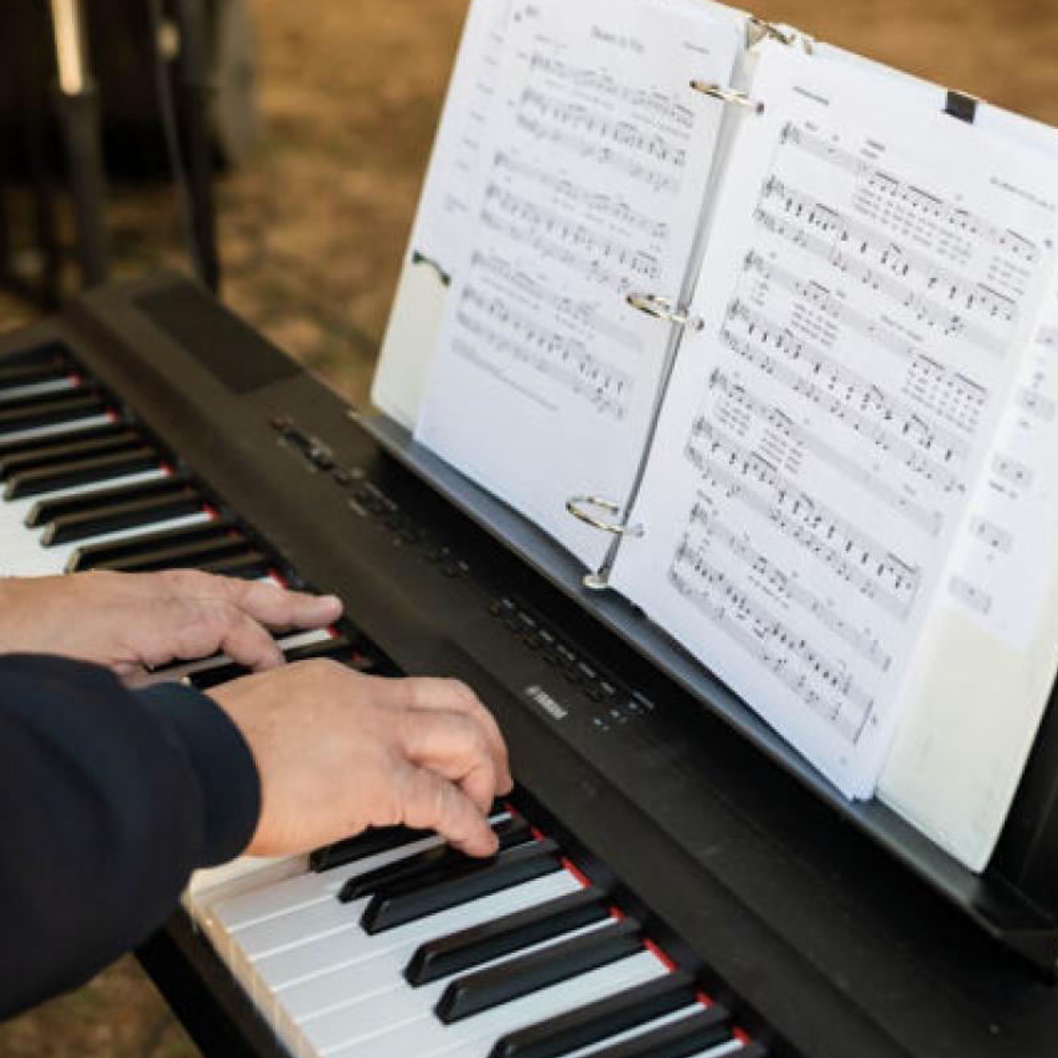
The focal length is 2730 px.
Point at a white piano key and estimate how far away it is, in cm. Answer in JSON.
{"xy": [482, 1026], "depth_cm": 105.0}
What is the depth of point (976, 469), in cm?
103.6
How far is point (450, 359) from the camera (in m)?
1.320
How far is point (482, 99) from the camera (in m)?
1.297
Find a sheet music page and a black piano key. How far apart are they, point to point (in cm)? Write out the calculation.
Sheet music page: pixel (841, 398), depth ≈ 109.2 cm
Black piano key: pixel (587, 1025), depth ≈ 104.4 cm
Offset across the image ≈ 26.2 cm
Depth offset = 109.2 - 104.4 = 4.8 cm
Total distance = √(offset across the image² + depth offset²) = √(26.2² + 4.8²) = 26.6 cm
